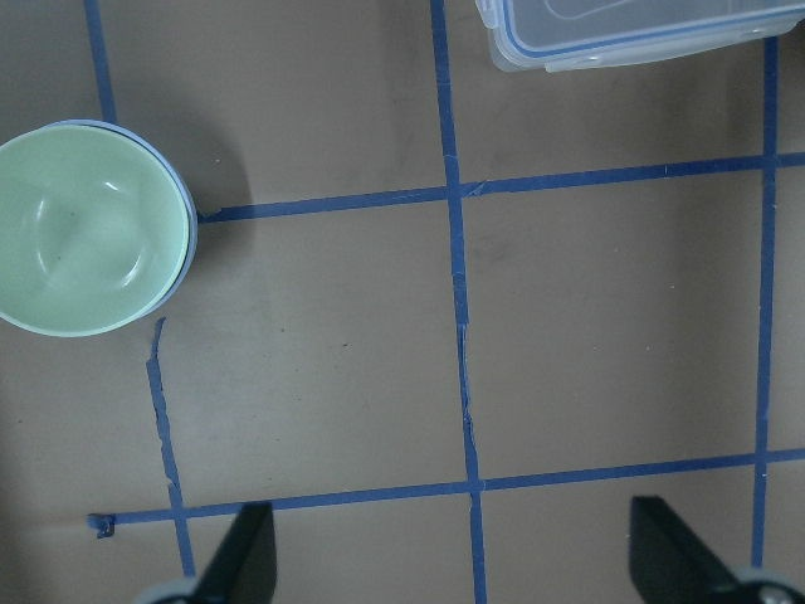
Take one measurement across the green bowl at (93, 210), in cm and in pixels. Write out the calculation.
Real size ≈ 13.4 cm
Edges: (94, 127), (94, 332)
Size in the image = 332 − 127 = 205 px
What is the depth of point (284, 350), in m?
0.463
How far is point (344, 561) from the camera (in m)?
0.500
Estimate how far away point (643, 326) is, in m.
0.460
